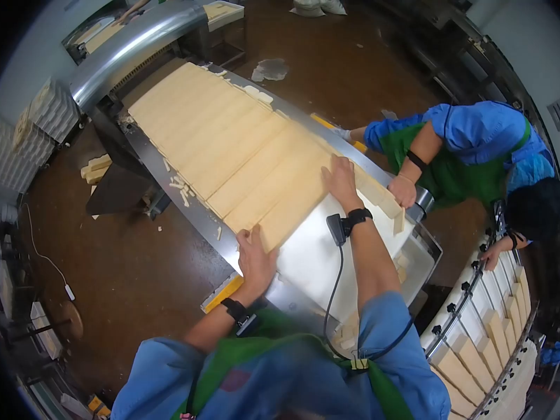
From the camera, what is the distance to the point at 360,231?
41.7 cm

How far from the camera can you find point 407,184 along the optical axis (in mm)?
589

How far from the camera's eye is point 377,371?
7.74 inches

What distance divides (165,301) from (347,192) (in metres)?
1.631

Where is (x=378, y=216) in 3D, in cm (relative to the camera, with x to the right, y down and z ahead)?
(31.2, 1.9, 63.4)

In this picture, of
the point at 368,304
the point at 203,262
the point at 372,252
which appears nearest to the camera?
the point at 368,304

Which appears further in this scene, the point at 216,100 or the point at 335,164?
the point at 216,100

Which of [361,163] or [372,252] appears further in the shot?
[361,163]

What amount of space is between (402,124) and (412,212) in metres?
0.577

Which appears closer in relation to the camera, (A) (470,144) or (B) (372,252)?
(B) (372,252)

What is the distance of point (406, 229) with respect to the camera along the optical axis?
1.980 ft

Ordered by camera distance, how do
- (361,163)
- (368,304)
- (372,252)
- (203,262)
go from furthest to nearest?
1. (203,262)
2. (361,163)
3. (372,252)
4. (368,304)

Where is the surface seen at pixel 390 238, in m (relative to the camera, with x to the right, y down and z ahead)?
(0.345, 0.088, 0.612)

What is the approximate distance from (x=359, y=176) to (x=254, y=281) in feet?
1.404

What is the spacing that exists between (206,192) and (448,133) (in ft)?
2.469

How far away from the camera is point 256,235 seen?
522 millimetres

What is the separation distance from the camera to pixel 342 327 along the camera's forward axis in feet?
1.780

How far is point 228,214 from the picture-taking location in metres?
0.581

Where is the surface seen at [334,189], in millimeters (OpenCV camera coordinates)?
(140, -55, 544)

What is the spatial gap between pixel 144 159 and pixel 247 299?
704 millimetres

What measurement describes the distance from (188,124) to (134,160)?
617mm

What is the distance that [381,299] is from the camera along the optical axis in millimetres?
306

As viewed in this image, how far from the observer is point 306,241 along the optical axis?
611 mm
